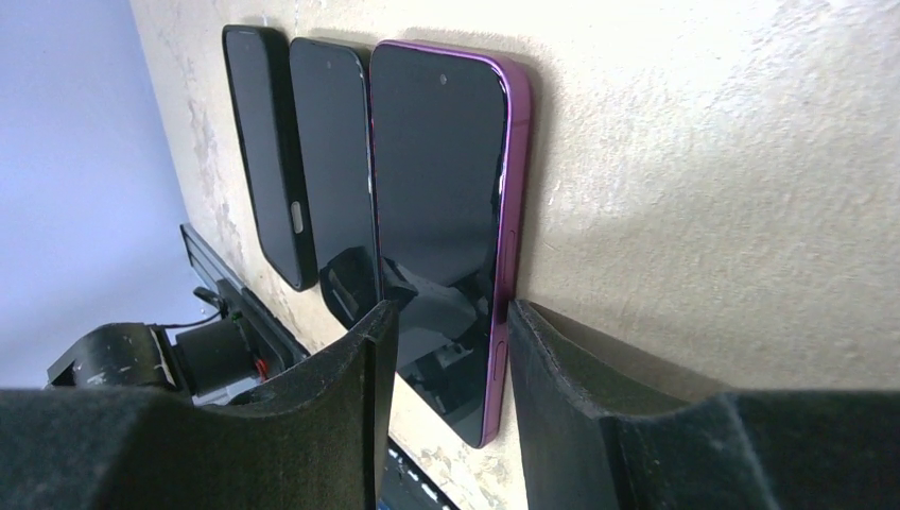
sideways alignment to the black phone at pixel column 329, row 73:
0.051 metres to the left
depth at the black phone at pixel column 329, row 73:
0.188 metres
